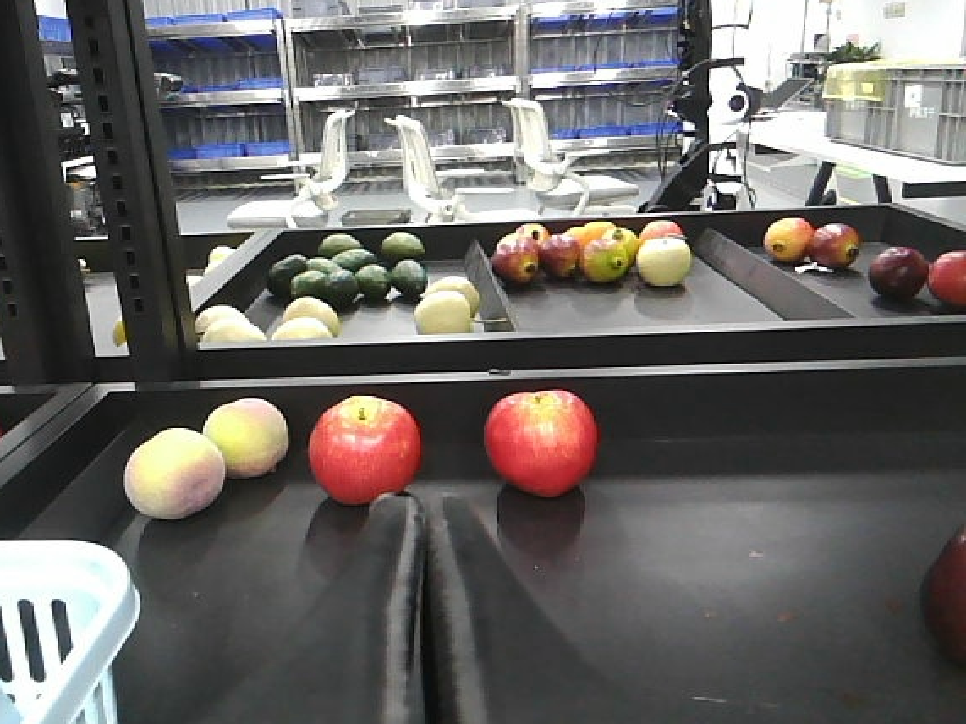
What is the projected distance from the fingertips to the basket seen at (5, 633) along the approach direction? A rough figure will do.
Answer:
~23 cm
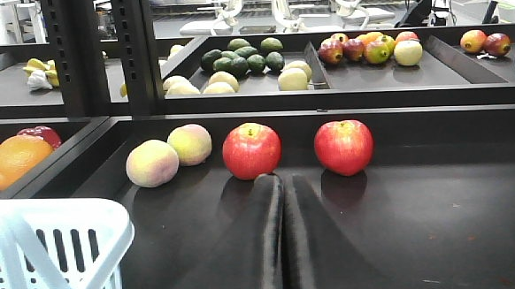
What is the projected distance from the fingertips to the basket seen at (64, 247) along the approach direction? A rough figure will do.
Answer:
~23 cm
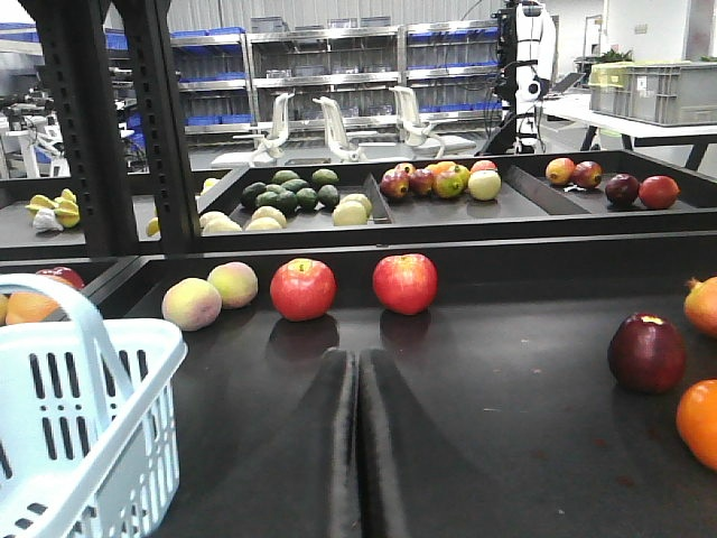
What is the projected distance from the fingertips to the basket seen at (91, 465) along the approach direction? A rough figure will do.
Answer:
~15 cm
